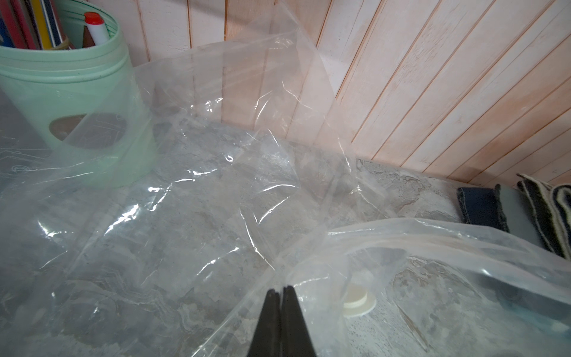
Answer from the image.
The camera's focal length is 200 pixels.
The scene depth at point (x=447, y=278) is 29.9cm.
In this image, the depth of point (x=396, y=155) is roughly 44.3cm.
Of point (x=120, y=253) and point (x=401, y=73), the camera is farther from point (x=401, y=73).
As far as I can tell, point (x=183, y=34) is 30.1cm from the camera.
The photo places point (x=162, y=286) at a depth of 21.2cm.
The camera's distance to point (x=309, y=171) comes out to 35.8cm.
